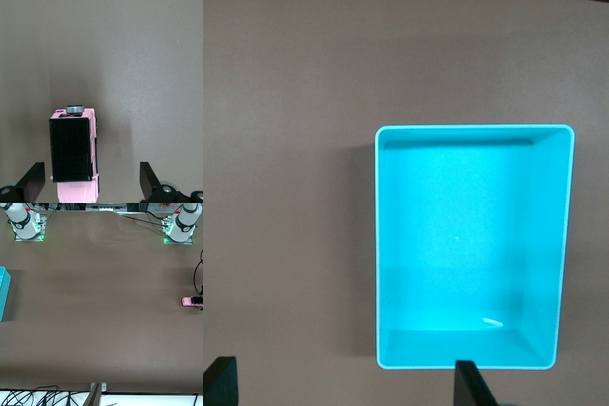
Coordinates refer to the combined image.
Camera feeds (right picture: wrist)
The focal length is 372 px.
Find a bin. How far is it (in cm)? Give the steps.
Position in the image: (467, 240)
Edge pixels: (376, 246), (566, 246)
Apparent size = 566 - 376 = 190 px
Physical size ≈ 25.8 cm
Distance from the camera = focal length × physical size / apparent size = 372 × 25.8 / 190 = 50.5 cm
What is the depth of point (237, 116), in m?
0.544
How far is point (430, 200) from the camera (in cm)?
55.2
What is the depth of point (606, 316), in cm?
57.3
